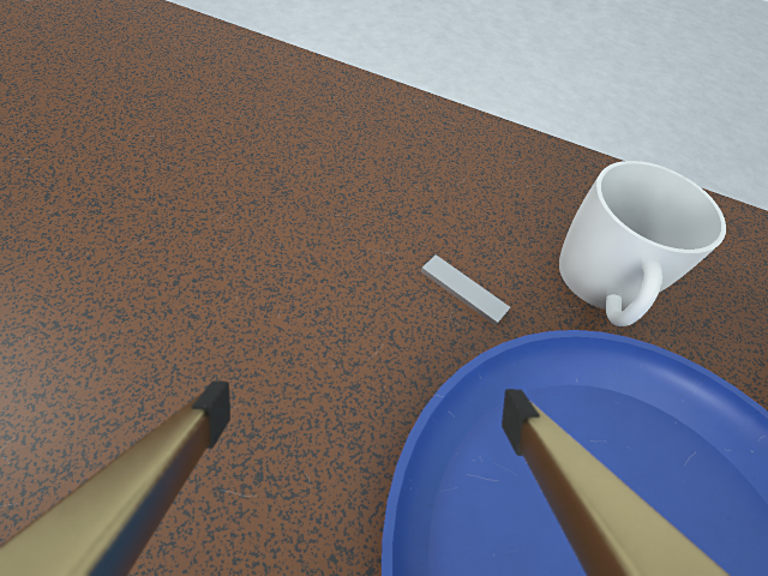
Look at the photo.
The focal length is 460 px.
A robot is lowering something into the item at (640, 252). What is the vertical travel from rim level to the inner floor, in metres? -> about 0.075m
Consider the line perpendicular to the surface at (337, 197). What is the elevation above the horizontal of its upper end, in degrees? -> about 90 deg
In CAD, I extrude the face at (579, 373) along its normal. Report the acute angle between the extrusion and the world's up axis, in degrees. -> about 31 deg
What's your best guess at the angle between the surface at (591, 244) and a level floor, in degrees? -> about 87 deg
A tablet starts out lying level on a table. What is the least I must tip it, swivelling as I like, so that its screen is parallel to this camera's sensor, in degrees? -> about 36 deg
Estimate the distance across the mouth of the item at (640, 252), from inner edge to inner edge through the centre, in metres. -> about 0.080m
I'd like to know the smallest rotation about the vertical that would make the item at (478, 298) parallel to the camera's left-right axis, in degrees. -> about 40 deg
